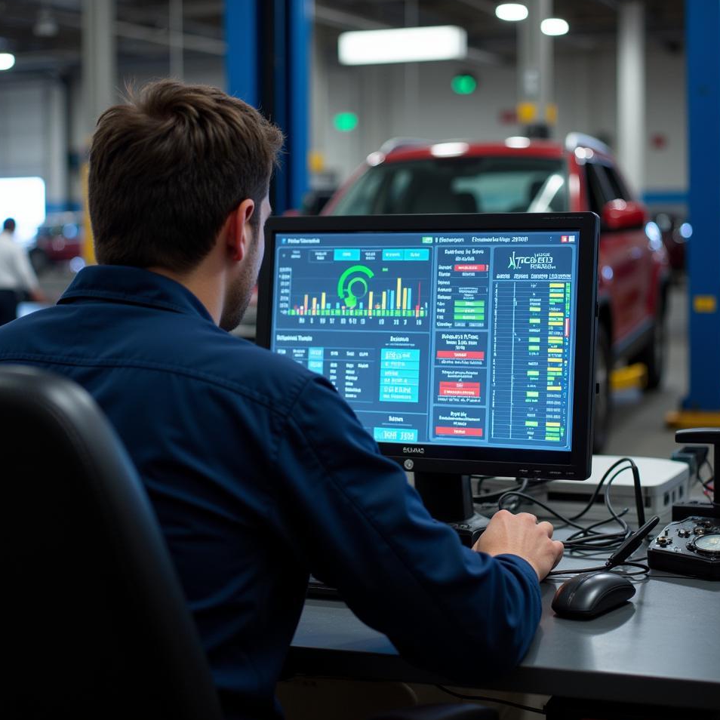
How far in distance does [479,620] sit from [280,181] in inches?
253

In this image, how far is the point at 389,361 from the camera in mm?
2051

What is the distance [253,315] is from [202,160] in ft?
12.3

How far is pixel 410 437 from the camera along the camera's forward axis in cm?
203

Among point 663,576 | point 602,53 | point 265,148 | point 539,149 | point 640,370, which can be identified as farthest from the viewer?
point 602,53

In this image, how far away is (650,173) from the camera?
25.8m

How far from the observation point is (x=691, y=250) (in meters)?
7.75

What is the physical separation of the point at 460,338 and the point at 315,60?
20094mm

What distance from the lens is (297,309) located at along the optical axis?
2144 mm

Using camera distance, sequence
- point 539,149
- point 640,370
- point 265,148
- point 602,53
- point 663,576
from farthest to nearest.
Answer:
point 602,53
point 640,370
point 539,149
point 663,576
point 265,148

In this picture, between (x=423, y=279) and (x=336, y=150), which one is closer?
(x=423, y=279)

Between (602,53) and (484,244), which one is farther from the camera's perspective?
(602,53)

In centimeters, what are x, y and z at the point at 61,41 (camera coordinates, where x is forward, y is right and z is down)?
(2529, -659, -704)

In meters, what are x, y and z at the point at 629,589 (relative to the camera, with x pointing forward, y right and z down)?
(1.71, 0.40, 0.34)

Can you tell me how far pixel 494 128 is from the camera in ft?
86.5

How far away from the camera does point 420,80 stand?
26752 mm

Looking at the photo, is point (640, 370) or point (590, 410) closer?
point (590, 410)

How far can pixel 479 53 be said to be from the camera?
23696 millimetres

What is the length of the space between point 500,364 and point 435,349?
120 millimetres

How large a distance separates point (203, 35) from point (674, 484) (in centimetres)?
2324

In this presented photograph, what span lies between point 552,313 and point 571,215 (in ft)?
0.57

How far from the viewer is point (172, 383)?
4.21 feet

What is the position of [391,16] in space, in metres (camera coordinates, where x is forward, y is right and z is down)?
(22.25, 0.61, -6.67)
